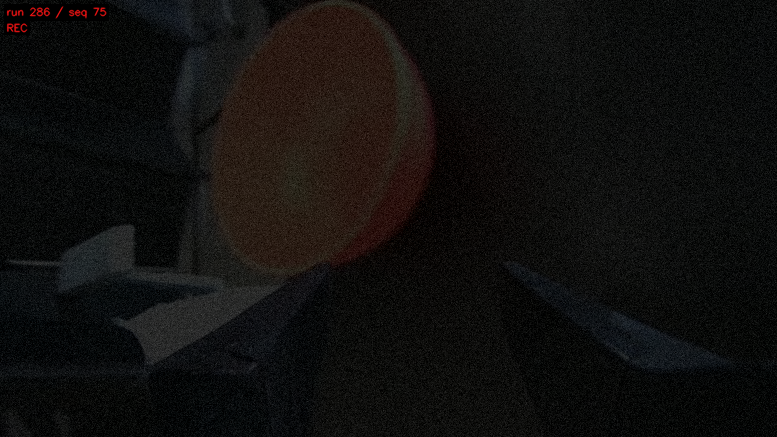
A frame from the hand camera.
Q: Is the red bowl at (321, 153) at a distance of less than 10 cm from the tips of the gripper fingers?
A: no
